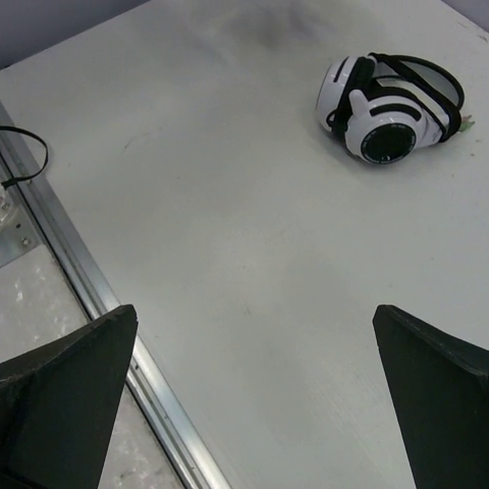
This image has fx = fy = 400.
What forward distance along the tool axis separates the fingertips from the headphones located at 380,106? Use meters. About 0.34 meters
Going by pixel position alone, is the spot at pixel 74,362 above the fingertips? Nope
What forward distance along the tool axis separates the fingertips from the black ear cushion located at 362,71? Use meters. About 0.39 meters
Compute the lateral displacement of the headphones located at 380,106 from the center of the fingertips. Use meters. Right 0.14 meters
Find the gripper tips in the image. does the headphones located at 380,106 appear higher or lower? Higher
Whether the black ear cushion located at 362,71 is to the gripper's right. Yep
